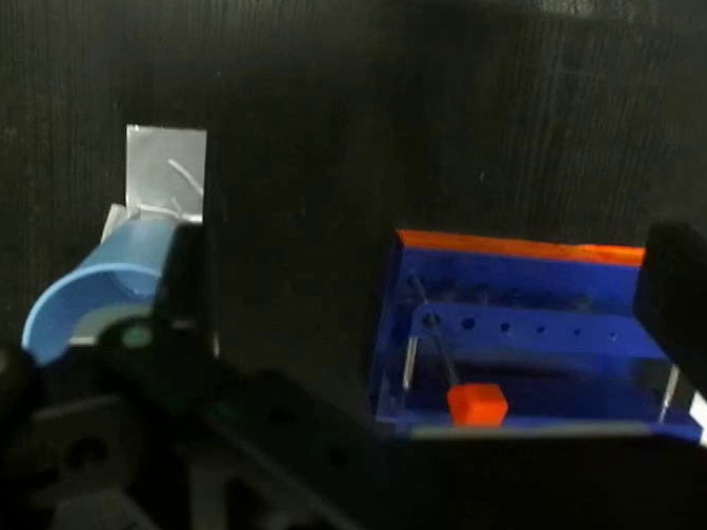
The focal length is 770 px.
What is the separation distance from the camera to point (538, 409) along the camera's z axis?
19.38 inches

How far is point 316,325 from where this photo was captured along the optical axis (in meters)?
0.52

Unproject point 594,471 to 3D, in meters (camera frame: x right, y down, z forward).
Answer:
(0.028, 0.024, 0.092)

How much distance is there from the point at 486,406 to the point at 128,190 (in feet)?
0.83

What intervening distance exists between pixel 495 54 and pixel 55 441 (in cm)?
42.0

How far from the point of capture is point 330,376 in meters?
0.53

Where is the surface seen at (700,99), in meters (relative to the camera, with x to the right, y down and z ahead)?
(0.220, -0.106, 0.502)

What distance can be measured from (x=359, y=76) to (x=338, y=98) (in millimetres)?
19

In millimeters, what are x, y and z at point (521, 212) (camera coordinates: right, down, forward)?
(109, -34, 511)

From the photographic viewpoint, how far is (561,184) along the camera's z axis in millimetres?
508

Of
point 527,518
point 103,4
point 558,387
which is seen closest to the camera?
point 527,518

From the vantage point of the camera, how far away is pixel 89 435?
0.11 metres

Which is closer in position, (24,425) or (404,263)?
(24,425)

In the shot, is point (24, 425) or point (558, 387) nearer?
point (24, 425)

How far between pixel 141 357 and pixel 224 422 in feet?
0.08

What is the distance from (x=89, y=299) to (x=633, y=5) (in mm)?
1253

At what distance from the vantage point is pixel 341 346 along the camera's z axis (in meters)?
0.53

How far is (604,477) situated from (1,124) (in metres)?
0.44

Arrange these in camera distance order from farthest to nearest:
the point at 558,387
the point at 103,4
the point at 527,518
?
the point at 558,387, the point at 103,4, the point at 527,518

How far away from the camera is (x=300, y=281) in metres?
0.51

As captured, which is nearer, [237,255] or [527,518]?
[527,518]

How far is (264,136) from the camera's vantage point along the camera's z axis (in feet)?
1.55

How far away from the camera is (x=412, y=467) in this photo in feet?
0.26
